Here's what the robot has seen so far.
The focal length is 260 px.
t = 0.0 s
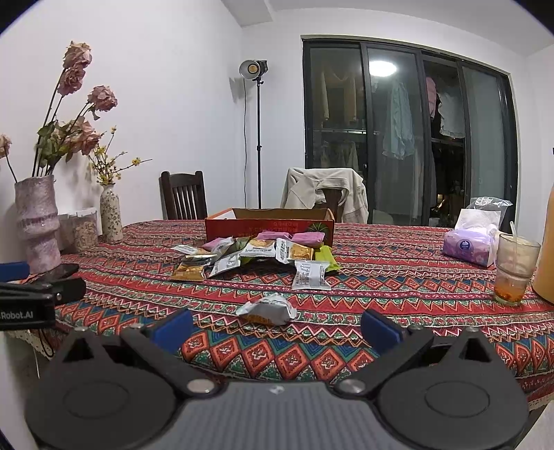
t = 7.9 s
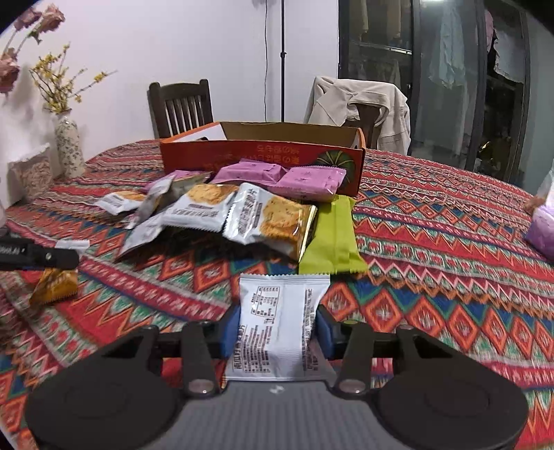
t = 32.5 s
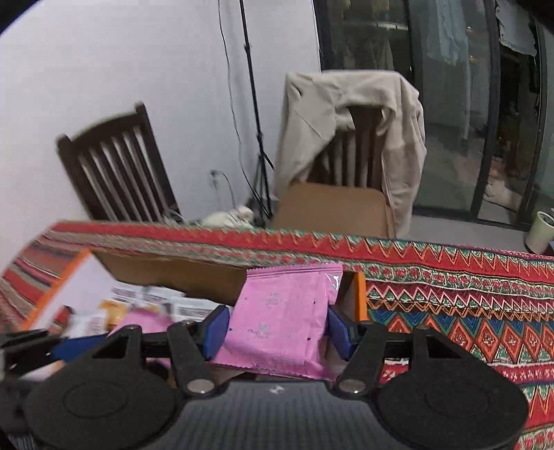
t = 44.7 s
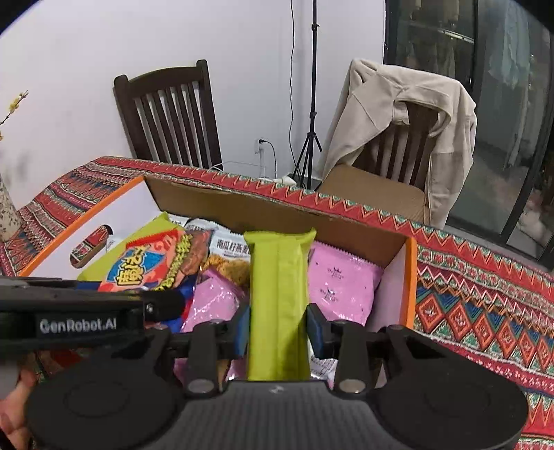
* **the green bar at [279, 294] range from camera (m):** 0.14
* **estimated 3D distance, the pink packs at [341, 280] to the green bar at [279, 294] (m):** 0.08
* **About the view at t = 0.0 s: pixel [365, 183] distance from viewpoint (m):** 2.22
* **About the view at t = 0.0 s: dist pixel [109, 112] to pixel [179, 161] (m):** 0.56
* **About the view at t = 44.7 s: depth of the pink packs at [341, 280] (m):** 0.20
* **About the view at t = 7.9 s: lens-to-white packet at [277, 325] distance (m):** 0.12
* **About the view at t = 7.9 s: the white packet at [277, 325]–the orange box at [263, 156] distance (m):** 0.28
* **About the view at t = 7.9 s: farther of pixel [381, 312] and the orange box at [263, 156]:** orange box at [263, 156]
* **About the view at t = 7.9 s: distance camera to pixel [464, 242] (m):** 0.26
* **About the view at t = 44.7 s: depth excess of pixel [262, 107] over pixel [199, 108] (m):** 0.34
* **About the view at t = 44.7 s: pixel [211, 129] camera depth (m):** 0.94
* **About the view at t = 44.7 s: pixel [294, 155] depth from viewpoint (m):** 1.63
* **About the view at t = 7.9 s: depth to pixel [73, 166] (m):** 0.49
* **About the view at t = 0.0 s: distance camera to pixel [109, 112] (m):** 0.75
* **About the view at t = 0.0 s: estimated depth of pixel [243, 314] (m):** 0.30
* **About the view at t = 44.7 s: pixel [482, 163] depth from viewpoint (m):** 1.36
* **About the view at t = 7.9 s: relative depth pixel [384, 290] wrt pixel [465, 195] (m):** -0.19
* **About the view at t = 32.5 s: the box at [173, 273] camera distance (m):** 0.26
